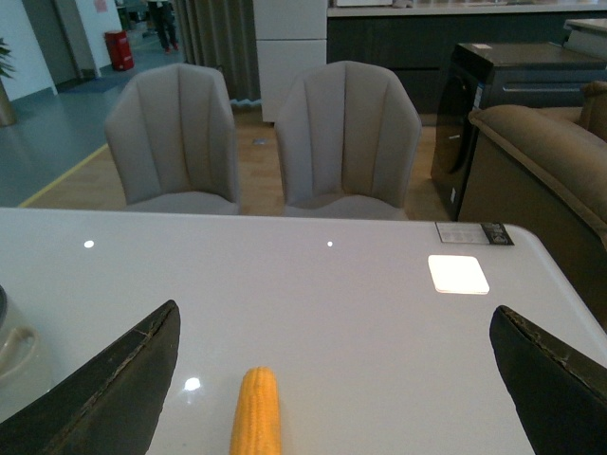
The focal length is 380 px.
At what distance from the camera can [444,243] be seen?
0.73 m

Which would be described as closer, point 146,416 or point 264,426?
point 146,416

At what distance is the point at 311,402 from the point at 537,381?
40.1 cm

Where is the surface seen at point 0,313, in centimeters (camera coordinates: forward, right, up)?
(38.1, -30.9, -8.3)

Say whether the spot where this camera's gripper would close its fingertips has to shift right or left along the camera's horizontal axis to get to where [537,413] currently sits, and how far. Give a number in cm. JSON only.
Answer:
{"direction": "right", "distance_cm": 4.3}

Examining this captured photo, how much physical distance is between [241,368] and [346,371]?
0.14 meters

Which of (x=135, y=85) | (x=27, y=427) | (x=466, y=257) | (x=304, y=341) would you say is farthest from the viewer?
(x=135, y=85)

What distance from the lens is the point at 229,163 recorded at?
4.040 feet

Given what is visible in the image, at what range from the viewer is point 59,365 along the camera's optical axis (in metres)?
0.49

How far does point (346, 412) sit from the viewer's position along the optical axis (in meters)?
0.43

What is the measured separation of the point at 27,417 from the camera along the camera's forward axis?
62mm

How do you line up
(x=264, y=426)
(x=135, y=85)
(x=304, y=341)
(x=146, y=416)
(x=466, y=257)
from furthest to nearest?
(x=135, y=85), (x=466, y=257), (x=304, y=341), (x=264, y=426), (x=146, y=416)

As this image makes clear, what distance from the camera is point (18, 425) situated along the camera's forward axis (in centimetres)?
6.0

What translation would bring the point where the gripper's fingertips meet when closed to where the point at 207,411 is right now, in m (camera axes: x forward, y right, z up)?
(0.331, -0.119, -0.185)

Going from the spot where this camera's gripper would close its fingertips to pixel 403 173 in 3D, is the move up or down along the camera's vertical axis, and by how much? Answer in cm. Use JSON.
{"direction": "up", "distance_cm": 20.1}

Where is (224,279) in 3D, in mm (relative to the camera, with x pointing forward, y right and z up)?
(646, -136, -81)

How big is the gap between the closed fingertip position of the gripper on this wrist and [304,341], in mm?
446

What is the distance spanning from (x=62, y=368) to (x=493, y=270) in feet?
2.23

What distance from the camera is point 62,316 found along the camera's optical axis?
57.0cm

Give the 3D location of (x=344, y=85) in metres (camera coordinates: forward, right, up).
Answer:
(1.144, 0.125, 0.444)

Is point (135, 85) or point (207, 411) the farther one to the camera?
point (135, 85)

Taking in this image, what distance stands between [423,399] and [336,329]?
149 mm

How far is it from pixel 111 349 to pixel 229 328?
0.49 meters

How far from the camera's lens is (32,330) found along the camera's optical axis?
1.307 ft

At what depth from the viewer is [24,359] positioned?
1.238 feet

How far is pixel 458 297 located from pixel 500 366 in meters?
0.55

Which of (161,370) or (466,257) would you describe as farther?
(466,257)
